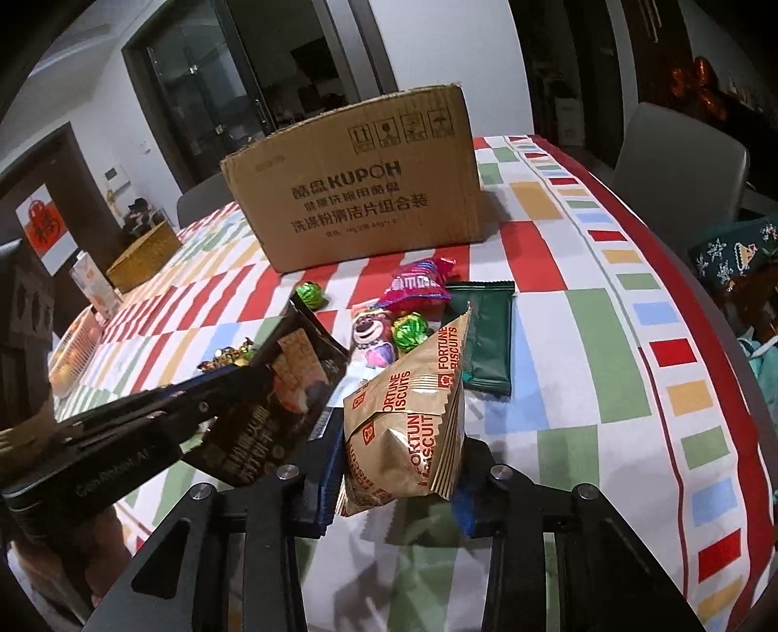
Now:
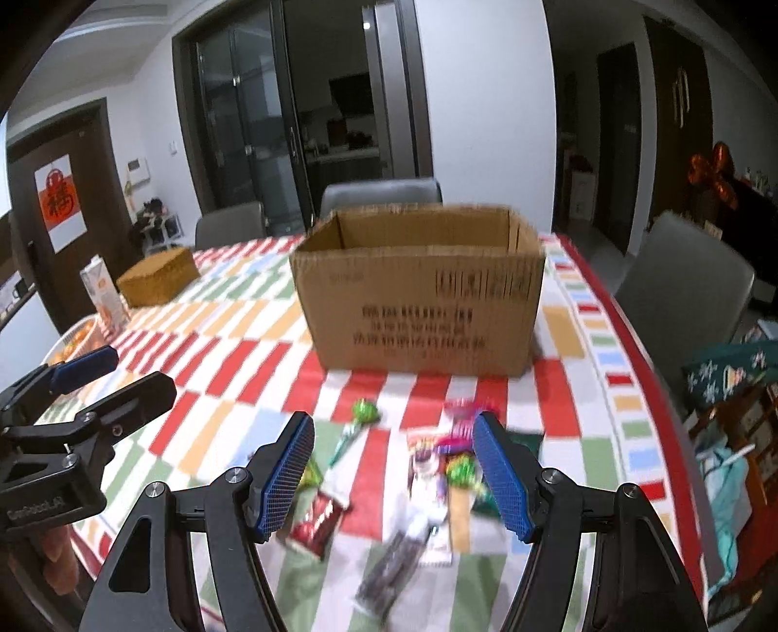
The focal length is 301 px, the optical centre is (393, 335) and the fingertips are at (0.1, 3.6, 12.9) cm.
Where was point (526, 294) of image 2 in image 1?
[451, 128]
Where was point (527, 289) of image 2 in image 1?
[450, 123]
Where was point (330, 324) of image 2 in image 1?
[269, 220]
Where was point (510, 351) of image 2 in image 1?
[457, 202]
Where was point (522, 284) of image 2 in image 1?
[442, 118]
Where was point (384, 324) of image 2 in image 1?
[317, 202]
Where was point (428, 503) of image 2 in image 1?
[363, 368]
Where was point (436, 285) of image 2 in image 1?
[353, 143]
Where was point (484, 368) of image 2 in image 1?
[436, 232]
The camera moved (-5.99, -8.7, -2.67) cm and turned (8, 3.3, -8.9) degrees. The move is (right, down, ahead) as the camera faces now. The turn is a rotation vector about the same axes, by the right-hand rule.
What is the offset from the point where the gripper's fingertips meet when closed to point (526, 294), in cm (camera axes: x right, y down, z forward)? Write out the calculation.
Match in image 1: (451, 128)
Lens distortion: too large to triangulate
Depth ≈ 24.0 cm
Right of the camera ≈ 11.5 cm
Down from the camera ≈ -3.5 cm
From the fingertips = (right, down, depth) − fingertips = (11.5, -3.5, 24.0) − (0.1, 3.6, 12.9) = (11.4, -7.1, 11.1) cm
Would closing now pinch that exact spot? no
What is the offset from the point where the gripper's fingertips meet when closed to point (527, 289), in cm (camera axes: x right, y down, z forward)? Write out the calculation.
Match in image 1: (450, 123)
Lens distortion: too large to triangulate
Depth ≈ 23.7 cm
Right of the camera ≈ 11.5 cm
Down from the camera ≈ -3.9 cm
From the fingertips = (right, down, depth) − fingertips = (11.5, -3.9, 23.7) − (0.1, 3.6, 12.9) = (11.4, -7.5, 10.8) cm
Would closing now pinch that exact spot? no
